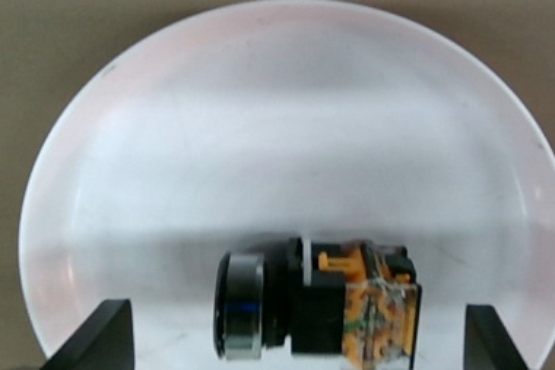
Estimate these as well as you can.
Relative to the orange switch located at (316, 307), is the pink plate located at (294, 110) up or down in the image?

up

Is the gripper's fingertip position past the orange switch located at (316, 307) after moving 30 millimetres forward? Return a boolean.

true

